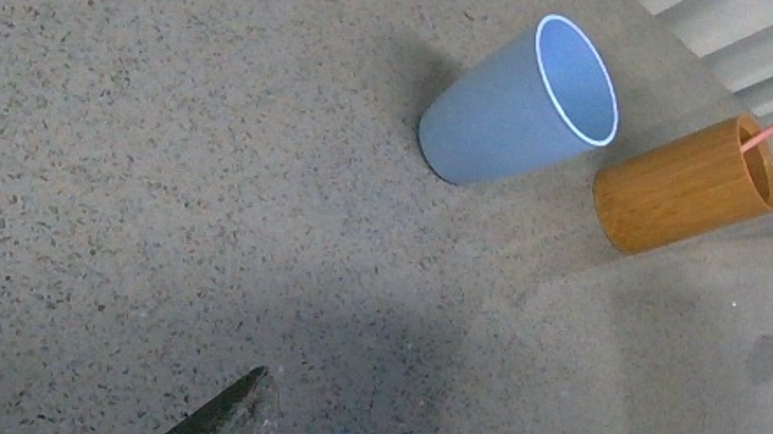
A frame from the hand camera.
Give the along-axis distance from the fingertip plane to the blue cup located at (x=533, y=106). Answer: 0.276 metres
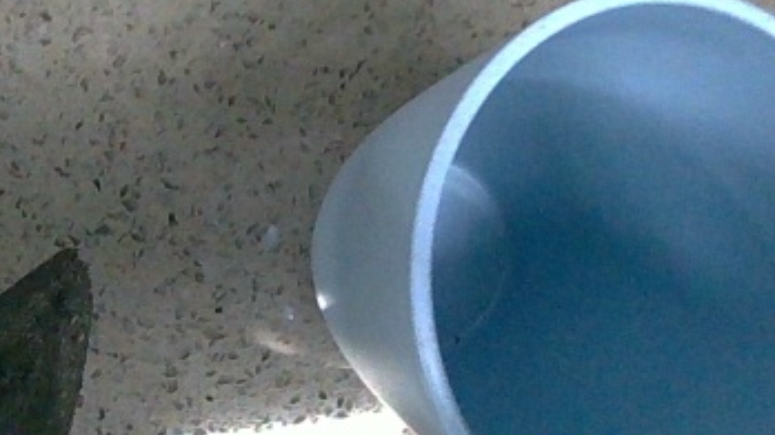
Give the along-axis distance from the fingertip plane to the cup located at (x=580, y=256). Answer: 0.072 metres
